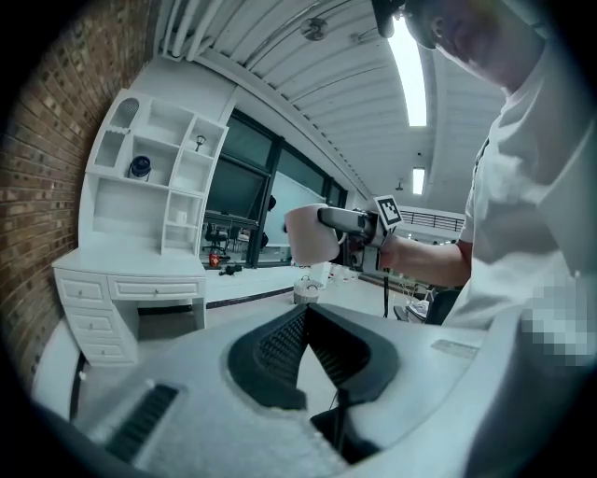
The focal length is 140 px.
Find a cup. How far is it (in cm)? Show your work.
Location: (313, 232)
Opposite edges: (308, 206), (322, 263)
Size in the image = sqrt((322 - 308)^2 + (263 - 206)^2) = 59 px
True size ≈ 9.6 cm
Distance from the camera = focal length * true size / size in the image = 140 * 9.6 / 59 = 22.8 cm
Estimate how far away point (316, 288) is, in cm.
182.4
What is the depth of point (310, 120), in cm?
192.0
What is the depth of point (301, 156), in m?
2.599
